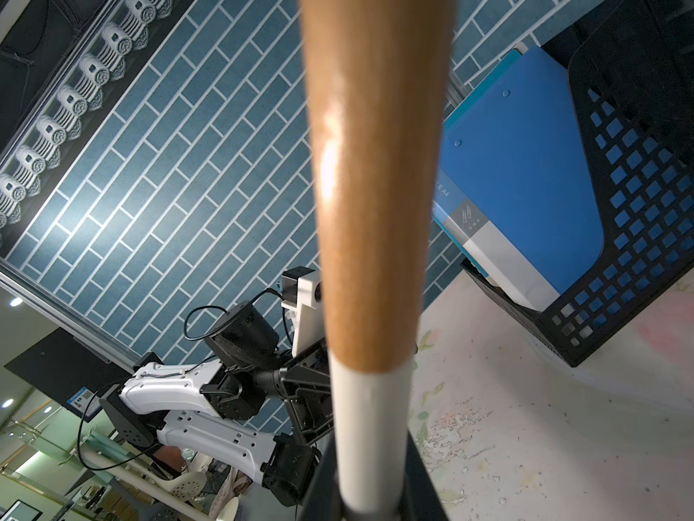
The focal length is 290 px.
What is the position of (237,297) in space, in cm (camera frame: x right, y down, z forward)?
(-28.2, 9.3, 78.1)

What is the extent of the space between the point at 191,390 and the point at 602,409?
51.1 cm

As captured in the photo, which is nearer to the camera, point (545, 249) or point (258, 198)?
point (545, 249)

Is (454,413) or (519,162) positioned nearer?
(519,162)

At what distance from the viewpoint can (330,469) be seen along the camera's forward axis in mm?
73

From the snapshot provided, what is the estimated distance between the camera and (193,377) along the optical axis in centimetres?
41.5

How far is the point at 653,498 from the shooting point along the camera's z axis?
0.761 feet

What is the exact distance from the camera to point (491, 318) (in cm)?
53.3

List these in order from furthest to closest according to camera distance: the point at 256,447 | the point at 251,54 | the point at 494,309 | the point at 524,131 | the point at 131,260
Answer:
1. the point at 131,260
2. the point at 251,54
3. the point at 494,309
4. the point at 256,447
5. the point at 524,131

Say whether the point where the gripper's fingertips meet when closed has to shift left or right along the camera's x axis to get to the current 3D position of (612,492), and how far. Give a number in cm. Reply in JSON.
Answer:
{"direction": "right", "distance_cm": 24.5}

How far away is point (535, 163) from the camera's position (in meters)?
0.379

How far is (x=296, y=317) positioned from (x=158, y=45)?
696 millimetres

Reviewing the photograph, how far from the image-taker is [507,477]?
13.16 inches

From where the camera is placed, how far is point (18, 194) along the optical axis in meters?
0.697

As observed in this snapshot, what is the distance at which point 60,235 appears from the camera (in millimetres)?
720

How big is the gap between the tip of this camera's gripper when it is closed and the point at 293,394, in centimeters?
16.4

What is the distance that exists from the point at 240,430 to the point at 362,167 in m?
0.576

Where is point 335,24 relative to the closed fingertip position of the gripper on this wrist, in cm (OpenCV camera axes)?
(-0.7, -7.6, -6.2)

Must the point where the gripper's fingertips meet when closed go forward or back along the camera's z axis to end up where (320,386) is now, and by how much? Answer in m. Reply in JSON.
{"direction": "forward", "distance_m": 0.141}

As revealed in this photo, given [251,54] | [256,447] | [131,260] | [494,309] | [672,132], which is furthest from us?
[131,260]

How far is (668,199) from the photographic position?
0.309 metres

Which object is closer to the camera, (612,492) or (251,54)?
(612,492)

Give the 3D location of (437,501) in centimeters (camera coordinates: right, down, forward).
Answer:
(2.0, 4.9, 6.1)

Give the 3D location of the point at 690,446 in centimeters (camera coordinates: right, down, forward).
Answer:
(30.3, 15.3, 23.4)

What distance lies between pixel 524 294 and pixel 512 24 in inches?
16.39

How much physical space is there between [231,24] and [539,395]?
0.861 m

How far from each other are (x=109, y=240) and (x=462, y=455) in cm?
85.2
